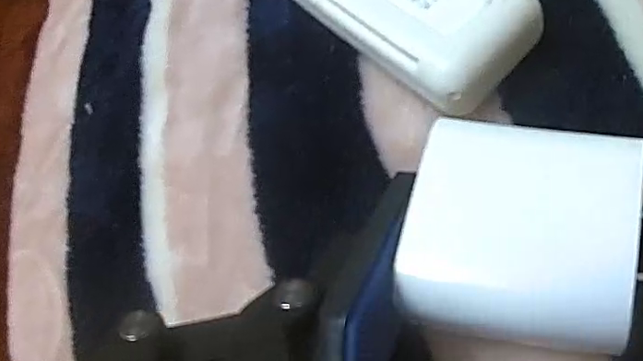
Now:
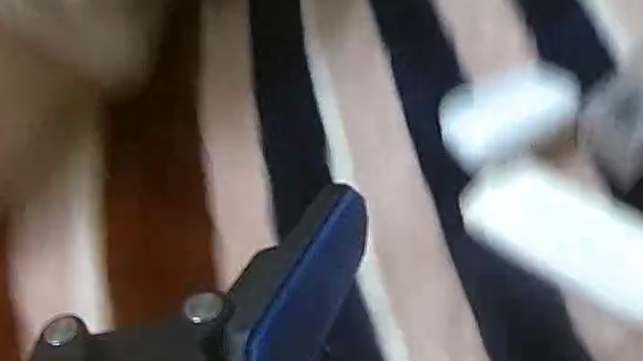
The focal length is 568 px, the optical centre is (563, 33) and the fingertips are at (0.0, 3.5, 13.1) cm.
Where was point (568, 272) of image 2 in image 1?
[362, 20]
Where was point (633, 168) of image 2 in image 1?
out of view
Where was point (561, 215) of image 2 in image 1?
out of view
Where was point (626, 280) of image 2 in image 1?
[431, 26]
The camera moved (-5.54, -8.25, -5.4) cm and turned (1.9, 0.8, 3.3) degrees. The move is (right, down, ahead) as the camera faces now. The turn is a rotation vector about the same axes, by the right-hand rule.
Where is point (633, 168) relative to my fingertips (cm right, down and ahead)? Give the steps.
Match in image 1: out of view, so can't triangulate
Depth by eye ≈ 21.5 cm
Right of the camera = (x - centre x) * depth / focal length = (633 - 563) * 21.5 / 568 = 2.6 cm
Down from the camera = (y - centre y) * depth / focal length = (168 - 33) * 21.5 / 568 = 5.1 cm
From the fingertips = (right, down, depth) - fingertips = (2.6, 5.1, 21.5) - (0.0, 3.5, 13.1) = (2.6, 1.6, 8.4) cm
Between the fingers? no
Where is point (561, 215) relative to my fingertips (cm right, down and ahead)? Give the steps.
Match in image 1: out of view, so can't triangulate
Depth by eye ≈ 20.3 cm
Right of the camera ≈ -0.1 cm
Down from the camera ≈ 6.7 cm
From the fingertips = (right, down, depth) - fingertips = (-0.1, 6.7, 20.3) - (0.0, 3.5, 13.1) = (-0.1, 3.2, 7.2) cm
Between the fingers? no
